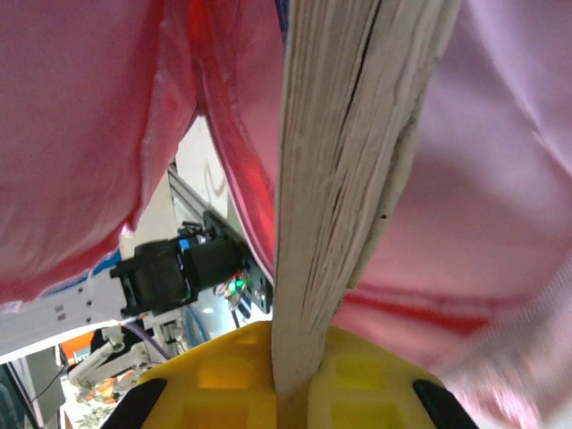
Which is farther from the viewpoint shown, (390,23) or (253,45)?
(253,45)

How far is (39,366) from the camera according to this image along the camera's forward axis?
0.867 meters

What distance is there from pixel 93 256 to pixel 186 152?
1.303ft

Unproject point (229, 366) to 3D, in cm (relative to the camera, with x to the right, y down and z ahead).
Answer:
(-1.1, 3.1, 7.2)

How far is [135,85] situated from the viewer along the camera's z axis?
0.221 metres

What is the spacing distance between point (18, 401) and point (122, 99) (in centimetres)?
93.0

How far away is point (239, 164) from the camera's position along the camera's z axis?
288mm

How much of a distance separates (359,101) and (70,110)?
181 millimetres

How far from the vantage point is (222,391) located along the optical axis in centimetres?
6.0

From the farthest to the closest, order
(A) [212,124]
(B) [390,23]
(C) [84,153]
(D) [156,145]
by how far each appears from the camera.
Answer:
1. (A) [212,124]
2. (D) [156,145]
3. (C) [84,153]
4. (B) [390,23]

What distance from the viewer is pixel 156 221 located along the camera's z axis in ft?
2.485

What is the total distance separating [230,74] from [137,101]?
89 millimetres

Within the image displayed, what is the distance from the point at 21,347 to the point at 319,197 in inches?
17.16

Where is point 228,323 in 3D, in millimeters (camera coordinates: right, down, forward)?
(-98, 191, 617)

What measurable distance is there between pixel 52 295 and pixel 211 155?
9.90 inches

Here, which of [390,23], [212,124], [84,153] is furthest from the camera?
[212,124]

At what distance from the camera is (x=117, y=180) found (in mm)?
220

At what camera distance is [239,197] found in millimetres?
285

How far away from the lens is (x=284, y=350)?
6.4 cm

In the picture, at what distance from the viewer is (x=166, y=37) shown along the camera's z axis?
0.772 feet

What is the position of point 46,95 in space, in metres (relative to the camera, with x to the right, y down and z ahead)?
(-0.115, -0.058, 0.168)

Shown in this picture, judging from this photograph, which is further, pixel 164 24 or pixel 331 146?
pixel 164 24
